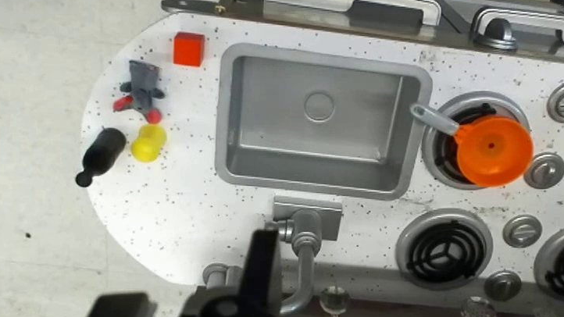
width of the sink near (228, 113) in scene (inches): 10.0
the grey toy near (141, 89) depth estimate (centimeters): 68.4
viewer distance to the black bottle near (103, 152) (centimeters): 69.7
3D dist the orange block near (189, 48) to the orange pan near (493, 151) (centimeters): 37.7
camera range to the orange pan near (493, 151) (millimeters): 697
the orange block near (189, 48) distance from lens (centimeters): 64.7
